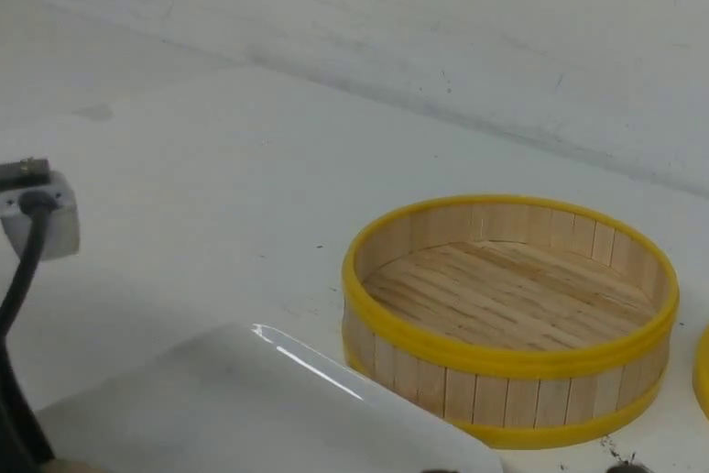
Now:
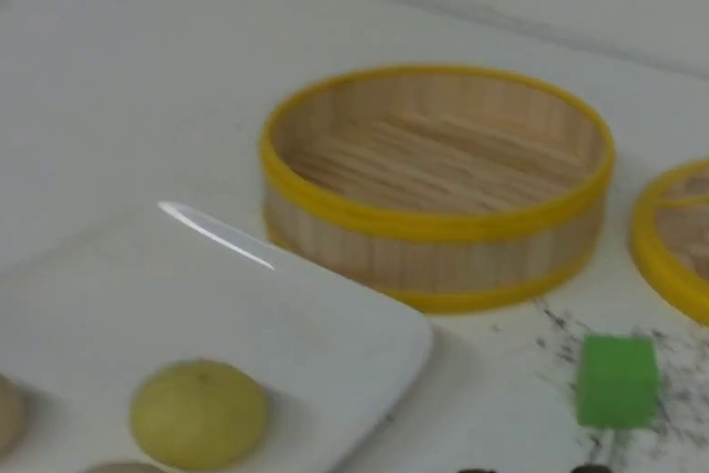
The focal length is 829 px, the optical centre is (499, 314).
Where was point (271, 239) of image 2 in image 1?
[350, 364]
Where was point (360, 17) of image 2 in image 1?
[433, 140]
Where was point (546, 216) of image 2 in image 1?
[617, 358]
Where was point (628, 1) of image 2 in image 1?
[692, 138]
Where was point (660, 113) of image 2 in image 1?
out of view
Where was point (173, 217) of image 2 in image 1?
[255, 335]
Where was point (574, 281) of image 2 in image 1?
[639, 419]
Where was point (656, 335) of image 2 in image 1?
out of view
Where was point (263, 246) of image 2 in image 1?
[340, 369]
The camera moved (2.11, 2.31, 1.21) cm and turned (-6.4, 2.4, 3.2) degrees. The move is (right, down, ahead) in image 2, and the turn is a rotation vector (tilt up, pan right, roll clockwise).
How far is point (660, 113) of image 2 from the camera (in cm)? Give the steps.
Match in image 1: out of view, so can't triangulate
Depth by eye ≈ 72.0 cm
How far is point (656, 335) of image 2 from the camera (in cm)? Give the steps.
Match in image 1: out of view, so can't triangulate
Depth by eye ≈ 47.5 cm
